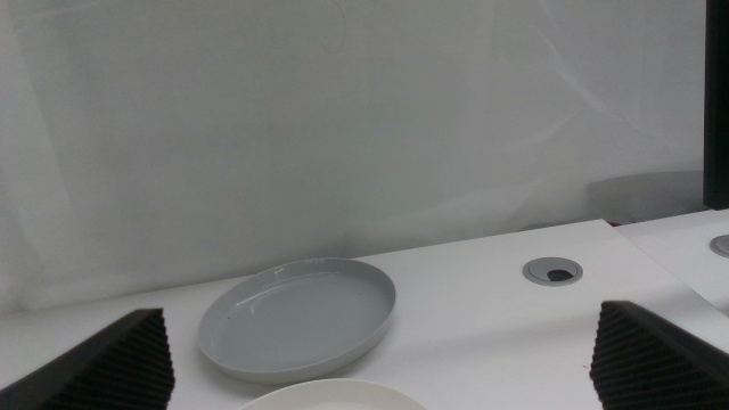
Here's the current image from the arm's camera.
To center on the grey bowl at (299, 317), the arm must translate left.
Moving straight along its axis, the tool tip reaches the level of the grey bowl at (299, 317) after 33.3 cm.
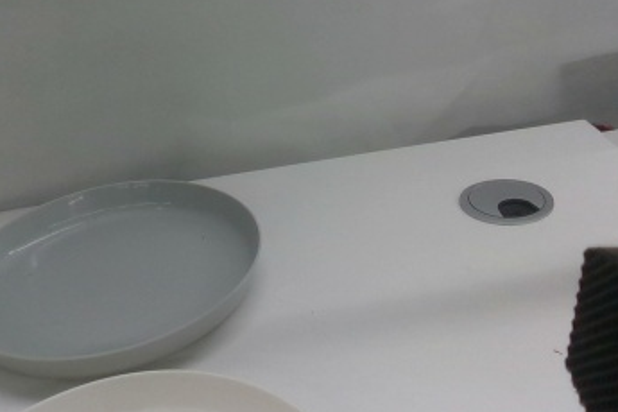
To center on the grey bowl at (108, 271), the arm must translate left.
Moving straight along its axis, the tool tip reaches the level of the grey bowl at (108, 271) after 33.6 cm.
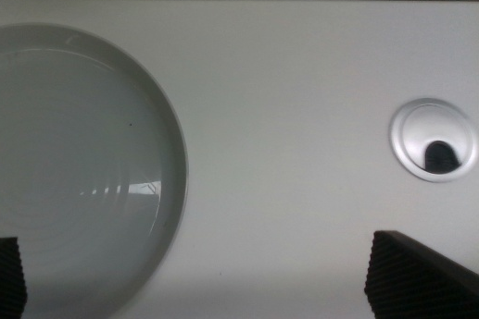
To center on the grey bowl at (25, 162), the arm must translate left.
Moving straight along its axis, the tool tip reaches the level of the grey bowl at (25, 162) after 13.8 cm.
